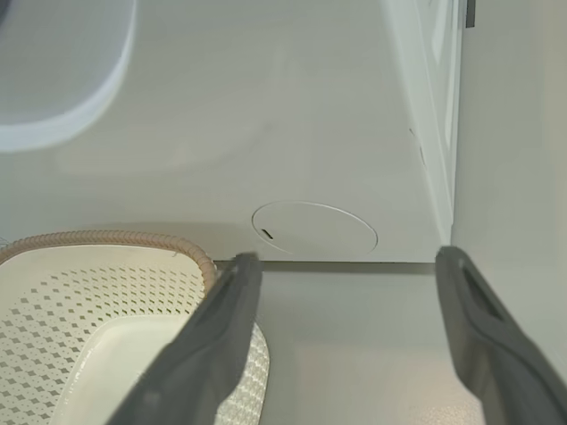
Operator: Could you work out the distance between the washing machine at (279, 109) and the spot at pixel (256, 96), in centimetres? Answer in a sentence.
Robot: Taking depth into account, the washing machine at (279, 109) and the spot at pixel (256, 96) are 1.4 centimetres apart.
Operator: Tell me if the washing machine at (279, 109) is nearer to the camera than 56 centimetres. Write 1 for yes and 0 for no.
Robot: 1
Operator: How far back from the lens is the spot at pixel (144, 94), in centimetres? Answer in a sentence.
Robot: Along the camera's viewing axis, the spot at pixel (144, 94) is 26.7 centimetres out.
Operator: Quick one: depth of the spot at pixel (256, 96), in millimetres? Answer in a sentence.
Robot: The spot at pixel (256, 96) lies at roughly 243 millimetres from the camera.
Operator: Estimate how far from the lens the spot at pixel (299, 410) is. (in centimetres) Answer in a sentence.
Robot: The spot at pixel (299, 410) is at a depth of 39.2 centimetres.
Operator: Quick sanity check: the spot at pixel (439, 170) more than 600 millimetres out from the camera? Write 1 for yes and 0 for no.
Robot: 0
